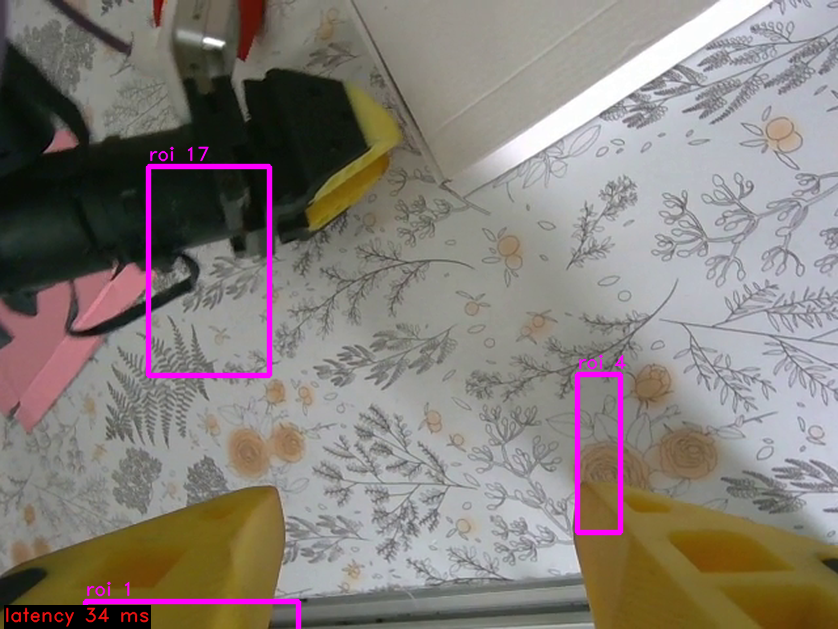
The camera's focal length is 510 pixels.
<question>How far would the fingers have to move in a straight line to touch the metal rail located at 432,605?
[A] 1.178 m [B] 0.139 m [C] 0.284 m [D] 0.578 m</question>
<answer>C</answer>
